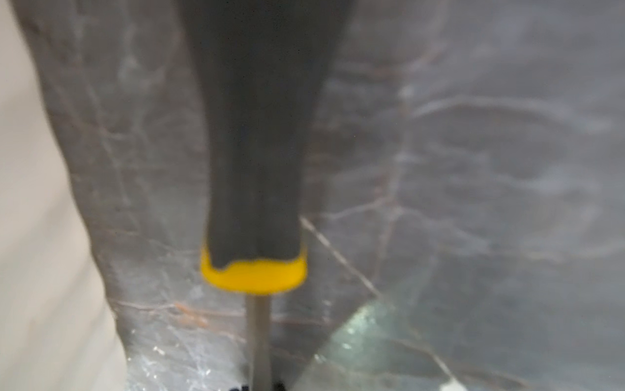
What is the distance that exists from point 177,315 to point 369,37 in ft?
0.244

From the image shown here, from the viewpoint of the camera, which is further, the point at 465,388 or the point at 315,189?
the point at 465,388

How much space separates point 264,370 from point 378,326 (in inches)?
1.35

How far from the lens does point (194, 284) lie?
0.070 m

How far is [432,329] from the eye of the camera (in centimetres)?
6.4

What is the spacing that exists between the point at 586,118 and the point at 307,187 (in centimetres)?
3.1

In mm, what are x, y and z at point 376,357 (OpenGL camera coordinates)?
(13, -33, -73)

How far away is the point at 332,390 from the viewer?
86 mm

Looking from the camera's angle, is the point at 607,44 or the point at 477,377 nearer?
the point at 607,44

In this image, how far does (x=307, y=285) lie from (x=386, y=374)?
0.100ft

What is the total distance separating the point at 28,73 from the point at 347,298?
0.064 m

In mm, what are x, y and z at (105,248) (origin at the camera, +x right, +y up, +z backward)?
(-48, -12, -69)

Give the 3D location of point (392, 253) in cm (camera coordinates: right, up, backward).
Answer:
(1.2, -0.9, -5.5)

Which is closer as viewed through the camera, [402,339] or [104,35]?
[104,35]

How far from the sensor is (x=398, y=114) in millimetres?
42

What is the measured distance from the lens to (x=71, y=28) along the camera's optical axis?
4.0 cm

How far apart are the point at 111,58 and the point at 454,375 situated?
0.268ft

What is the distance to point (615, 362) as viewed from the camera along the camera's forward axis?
0.197ft

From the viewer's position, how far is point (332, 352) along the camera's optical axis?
7.5cm

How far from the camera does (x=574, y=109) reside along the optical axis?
0.039m

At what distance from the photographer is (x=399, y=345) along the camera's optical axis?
0.069 metres
